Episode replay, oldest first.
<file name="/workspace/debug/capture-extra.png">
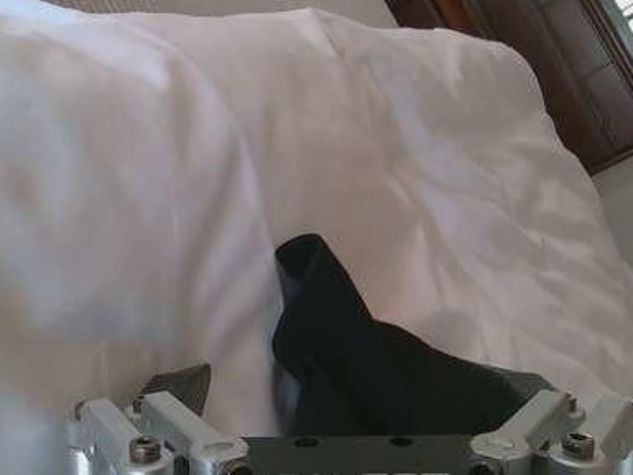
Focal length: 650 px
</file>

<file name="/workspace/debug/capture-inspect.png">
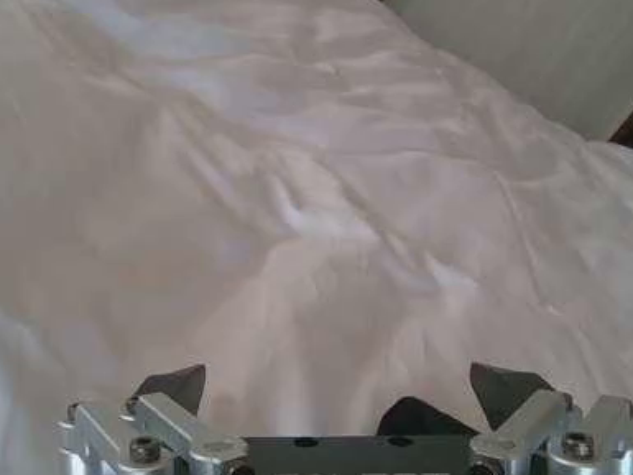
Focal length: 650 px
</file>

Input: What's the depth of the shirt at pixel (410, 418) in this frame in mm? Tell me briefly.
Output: 252 mm.
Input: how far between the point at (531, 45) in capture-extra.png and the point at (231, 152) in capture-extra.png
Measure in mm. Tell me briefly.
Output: Close to 2881 mm.
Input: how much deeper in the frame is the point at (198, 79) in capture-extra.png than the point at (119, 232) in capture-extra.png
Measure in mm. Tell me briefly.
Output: About 52 mm.
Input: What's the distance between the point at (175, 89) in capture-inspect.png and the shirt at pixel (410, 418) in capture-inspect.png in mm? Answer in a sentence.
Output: My estimate is 320 mm.
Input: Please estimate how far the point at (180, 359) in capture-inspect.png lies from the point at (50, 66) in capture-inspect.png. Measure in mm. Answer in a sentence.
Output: The distance is about 175 mm.
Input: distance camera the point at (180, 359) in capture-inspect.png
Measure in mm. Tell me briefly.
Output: 234 mm, roughly.
